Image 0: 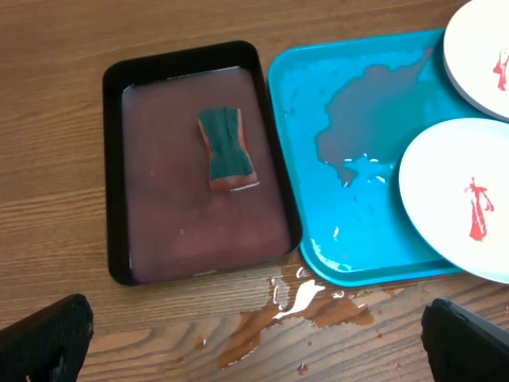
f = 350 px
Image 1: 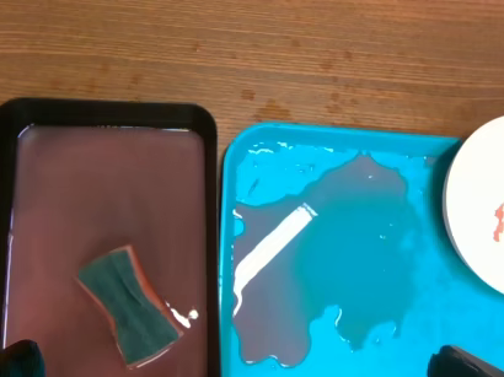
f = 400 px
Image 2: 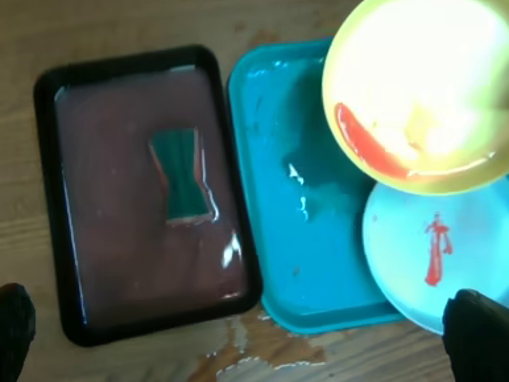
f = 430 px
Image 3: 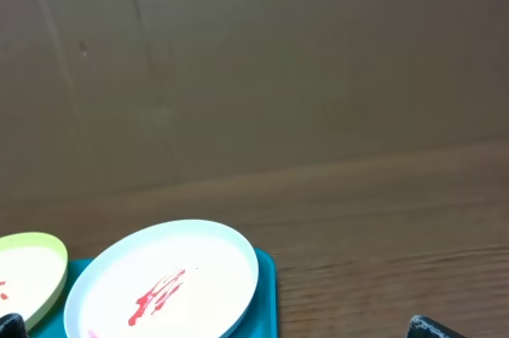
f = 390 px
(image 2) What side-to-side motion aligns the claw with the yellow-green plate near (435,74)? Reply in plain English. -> 169 mm to the right, more or less.
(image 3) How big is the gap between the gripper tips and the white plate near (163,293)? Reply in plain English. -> Approximately 294 mm.
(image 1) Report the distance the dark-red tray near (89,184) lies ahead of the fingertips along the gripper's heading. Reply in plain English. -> Around 265 mm to go.
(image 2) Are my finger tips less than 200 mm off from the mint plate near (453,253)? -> No
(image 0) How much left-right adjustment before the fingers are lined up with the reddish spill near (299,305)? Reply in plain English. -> Around 41 mm to the right.
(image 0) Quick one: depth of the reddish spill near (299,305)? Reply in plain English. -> That's 338 mm.
